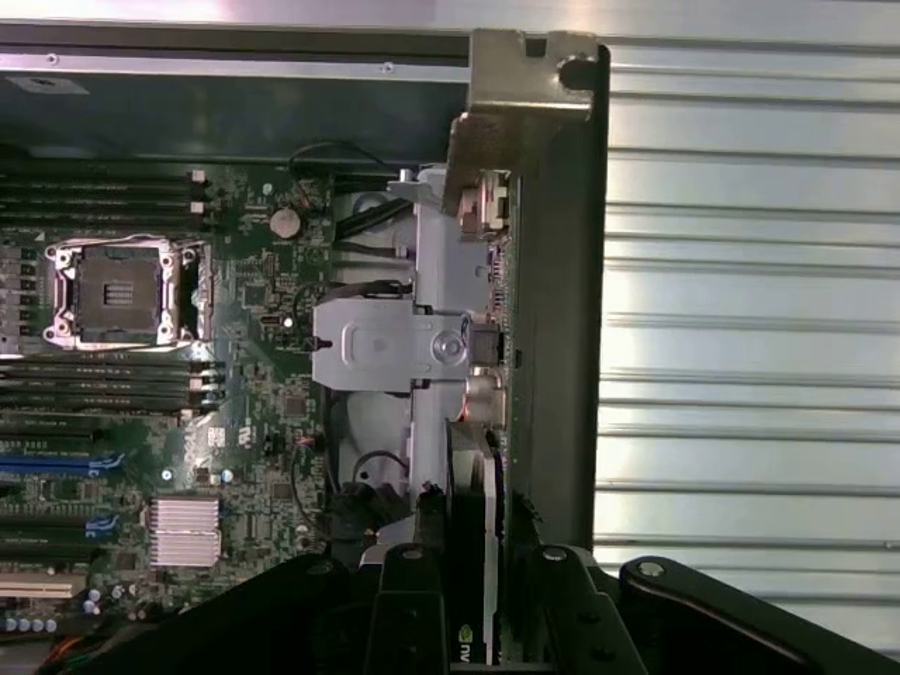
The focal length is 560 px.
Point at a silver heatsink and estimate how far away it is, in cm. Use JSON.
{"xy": [186, 540], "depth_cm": 37.1}
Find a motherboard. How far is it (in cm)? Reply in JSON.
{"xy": [161, 284], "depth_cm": 37.1}
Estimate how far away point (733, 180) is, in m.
0.368
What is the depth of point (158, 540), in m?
0.371
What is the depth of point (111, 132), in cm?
32.3
